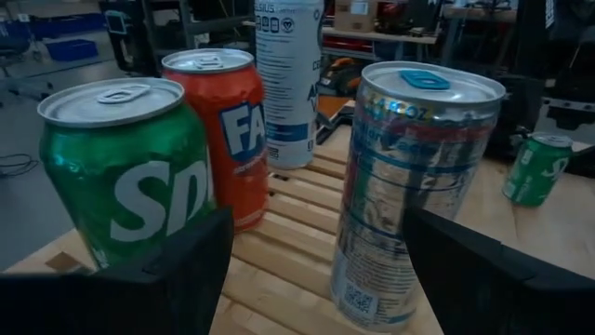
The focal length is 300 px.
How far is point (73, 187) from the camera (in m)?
0.110
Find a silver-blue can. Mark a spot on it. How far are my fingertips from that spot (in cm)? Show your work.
Where the fingertips would meet: at (327, 222), depth ≈ 11.0 cm
Silver-blue can: at (415, 190), depth ≈ 11.3 cm
Ahead = object depth - fingertip depth = 11.3 - 11.0 = 0.3 cm
Right of the fingertips ≈ 3.3 cm
Down from the fingertips ≈ -1.2 cm
Total distance = sqrt(ahead^2 + right^2 + down^2) = sqrt(0.3^2 + 3.3^2 + (-1.2)^2) = 3.5 cm
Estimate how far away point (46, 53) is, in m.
3.924
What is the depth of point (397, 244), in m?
0.129
